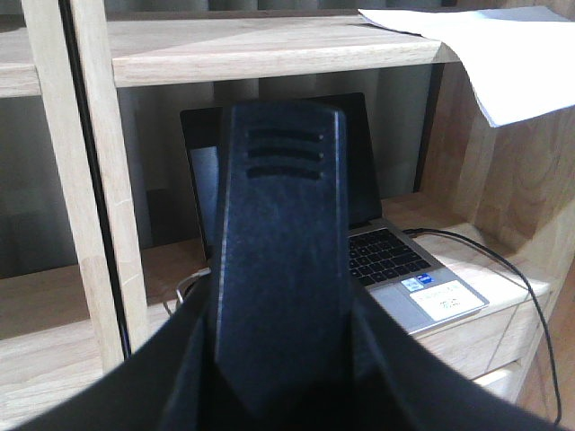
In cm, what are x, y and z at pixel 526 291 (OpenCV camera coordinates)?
(34.3, 12.9, 61.6)

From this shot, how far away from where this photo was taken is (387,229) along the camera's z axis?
2.332 ft

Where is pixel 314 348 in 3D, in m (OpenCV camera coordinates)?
(0.007, 0.028, 0.082)

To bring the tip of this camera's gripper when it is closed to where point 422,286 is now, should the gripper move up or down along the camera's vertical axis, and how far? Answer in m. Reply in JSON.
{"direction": "down", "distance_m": 0.089}

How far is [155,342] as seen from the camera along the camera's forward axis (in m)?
0.08

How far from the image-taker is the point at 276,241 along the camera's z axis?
92mm

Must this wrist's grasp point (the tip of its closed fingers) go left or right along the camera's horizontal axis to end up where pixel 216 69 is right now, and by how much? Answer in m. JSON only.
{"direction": "left", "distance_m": 0.041}

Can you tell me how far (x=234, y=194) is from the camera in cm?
9.5

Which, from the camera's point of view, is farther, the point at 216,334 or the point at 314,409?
the point at 216,334

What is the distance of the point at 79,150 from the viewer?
0.29m

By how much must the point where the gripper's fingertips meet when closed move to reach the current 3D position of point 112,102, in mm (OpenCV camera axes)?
(-105, -91, 165)

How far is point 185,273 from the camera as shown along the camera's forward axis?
0.62 m

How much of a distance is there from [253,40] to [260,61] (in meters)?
0.05

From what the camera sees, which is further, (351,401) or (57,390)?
(57,390)

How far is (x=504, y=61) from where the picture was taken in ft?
1.25

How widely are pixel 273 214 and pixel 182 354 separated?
33mm

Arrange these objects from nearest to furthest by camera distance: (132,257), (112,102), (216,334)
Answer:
(216,334), (112,102), (132,257)

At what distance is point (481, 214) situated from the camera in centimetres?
74.6

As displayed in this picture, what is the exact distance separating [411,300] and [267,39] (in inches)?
14.82

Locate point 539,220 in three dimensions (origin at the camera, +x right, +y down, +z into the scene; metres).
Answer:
(0.381, 0.033, 0.649)

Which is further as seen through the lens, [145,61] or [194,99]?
[194,99]

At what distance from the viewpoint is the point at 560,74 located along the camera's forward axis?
15.35 inches

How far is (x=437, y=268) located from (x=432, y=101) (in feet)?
1.27

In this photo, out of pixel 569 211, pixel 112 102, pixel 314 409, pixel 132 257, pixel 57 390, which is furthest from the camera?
pixel 569 211

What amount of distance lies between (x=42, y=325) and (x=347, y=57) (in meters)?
0.47

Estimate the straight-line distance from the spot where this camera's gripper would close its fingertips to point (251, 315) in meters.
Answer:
0.04

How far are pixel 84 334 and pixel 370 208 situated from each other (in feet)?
1.50
